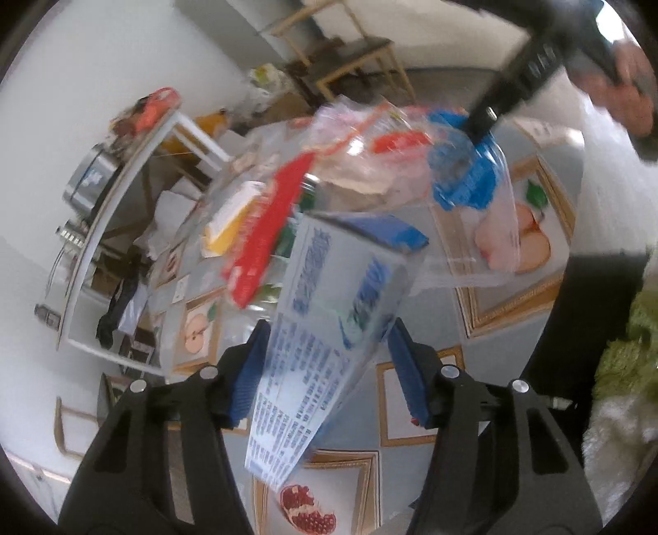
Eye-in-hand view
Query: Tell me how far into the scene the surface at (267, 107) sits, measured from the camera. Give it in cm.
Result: That's 138.2 cm.
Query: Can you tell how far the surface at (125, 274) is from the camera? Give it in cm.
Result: Roughly 102.0 cm from the viewpoint.
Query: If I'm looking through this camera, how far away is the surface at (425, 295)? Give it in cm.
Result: Estimated at 19.0 cm.
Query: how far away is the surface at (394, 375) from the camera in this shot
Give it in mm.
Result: Roughly 173 mm.
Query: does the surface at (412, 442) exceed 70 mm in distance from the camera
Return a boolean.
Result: true
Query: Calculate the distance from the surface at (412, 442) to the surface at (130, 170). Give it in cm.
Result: It comes to 104.9 cm.
